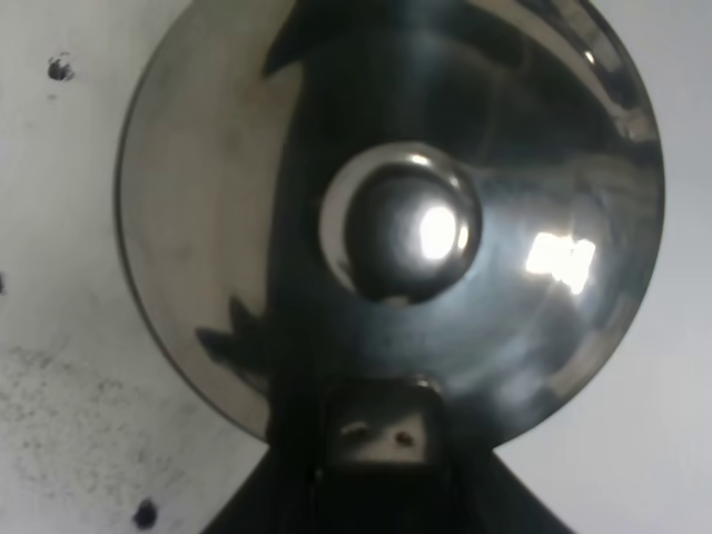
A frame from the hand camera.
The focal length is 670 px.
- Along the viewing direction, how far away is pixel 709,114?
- 19.1 cm or so.
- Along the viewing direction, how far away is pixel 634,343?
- 19.7 cm or so.
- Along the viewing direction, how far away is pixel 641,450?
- 19.6 cm or so.
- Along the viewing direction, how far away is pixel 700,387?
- 19.2 cm or so.
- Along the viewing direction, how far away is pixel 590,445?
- 20.0 cm or so.
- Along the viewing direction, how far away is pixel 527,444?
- 20.4 cm or so.
